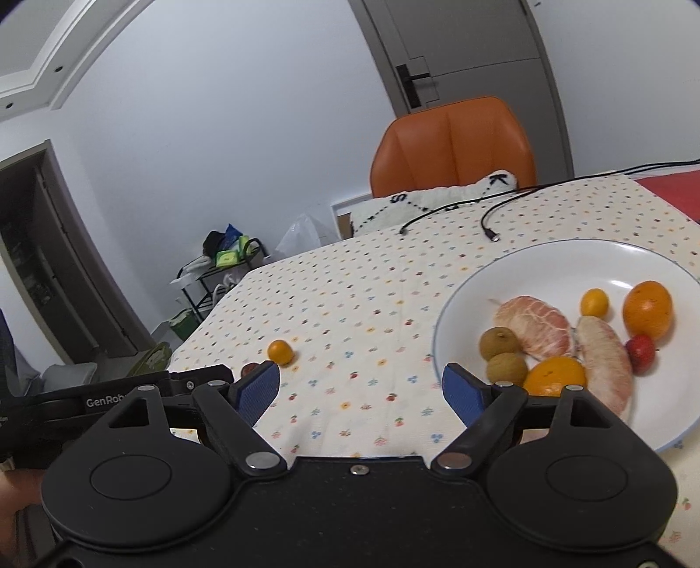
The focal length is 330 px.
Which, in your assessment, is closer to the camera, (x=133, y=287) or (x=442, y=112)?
(x=442, y=112)

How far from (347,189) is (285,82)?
706 mm

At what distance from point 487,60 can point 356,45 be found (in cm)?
66.1

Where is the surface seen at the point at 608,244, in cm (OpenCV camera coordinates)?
(21.0, -3.8, 21.5)

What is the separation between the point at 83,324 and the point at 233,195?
2.423 meters

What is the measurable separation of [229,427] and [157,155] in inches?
91.14

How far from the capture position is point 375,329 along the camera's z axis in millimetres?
312

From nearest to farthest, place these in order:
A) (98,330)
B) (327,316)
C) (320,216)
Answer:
(327,316) → (320,216) → (98,330)

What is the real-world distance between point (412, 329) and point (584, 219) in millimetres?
268

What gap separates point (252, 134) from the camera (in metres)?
1.630

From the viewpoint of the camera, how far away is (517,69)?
1.236 meters

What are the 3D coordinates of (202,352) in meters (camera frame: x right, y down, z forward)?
(-0.210, 0.084, 0.396)

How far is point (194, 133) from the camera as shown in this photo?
1.645 meters

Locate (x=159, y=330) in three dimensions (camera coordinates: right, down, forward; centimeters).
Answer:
(-176.8, 36.3, 247.2)

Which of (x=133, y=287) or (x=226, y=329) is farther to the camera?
(x=133, y=287)

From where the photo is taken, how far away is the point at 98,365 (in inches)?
102.38

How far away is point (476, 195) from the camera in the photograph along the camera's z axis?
0.745 metres

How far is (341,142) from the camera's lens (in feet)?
5.277

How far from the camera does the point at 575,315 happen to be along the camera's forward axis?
213 millimetres

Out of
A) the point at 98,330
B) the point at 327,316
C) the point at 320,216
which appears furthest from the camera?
the point at 98,330

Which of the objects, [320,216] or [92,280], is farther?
[92,280]

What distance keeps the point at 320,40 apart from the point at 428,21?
0.555 meters

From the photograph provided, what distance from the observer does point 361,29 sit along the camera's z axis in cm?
124.9
